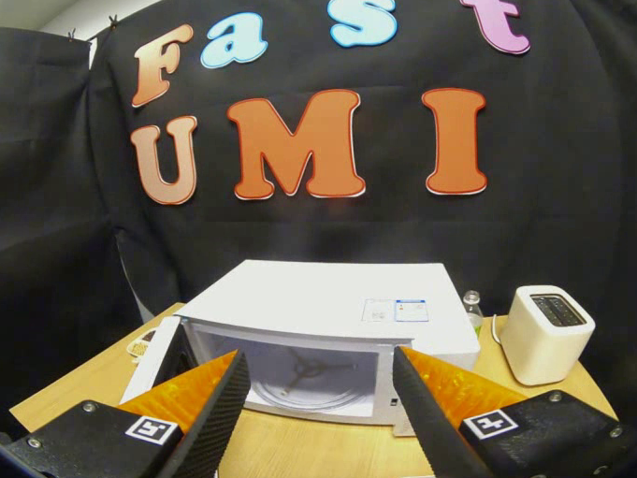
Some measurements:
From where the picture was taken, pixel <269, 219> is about 0.822 meters away.
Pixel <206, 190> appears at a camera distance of 0.837 meters.
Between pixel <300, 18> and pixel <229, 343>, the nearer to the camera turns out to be pixel <229, 343>.
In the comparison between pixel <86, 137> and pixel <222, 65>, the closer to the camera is pixel <222, 65>.
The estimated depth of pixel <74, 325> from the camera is 0.786 meters.
